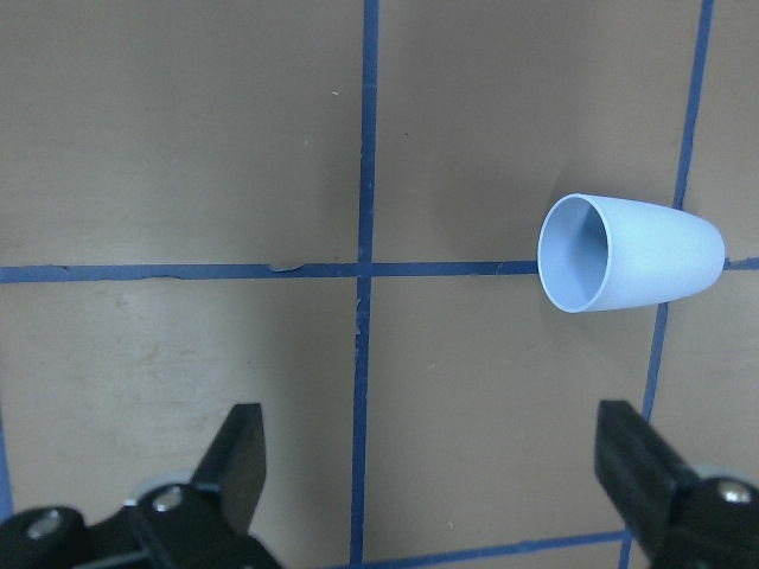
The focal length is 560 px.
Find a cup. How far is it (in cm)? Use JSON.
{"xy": [612, 254], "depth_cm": 33.4}
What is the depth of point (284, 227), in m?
0.369
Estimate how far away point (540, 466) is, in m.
0.452
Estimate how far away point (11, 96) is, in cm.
32.2
